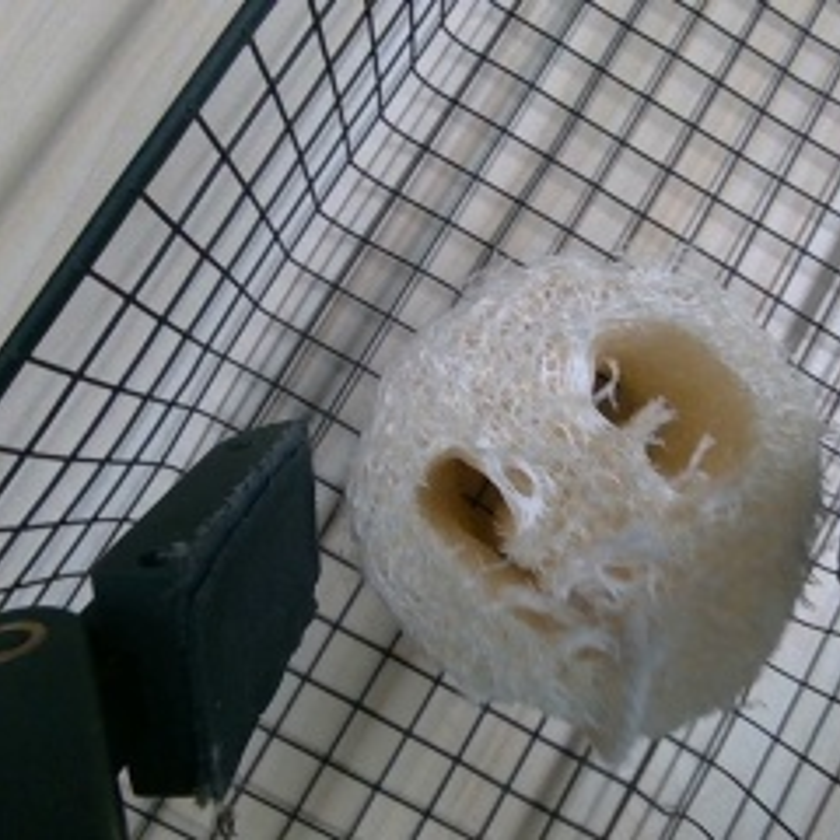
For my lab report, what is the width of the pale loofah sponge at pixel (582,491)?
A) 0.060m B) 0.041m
A) 0.060m
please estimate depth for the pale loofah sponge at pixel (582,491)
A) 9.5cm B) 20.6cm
A) 9.5cm
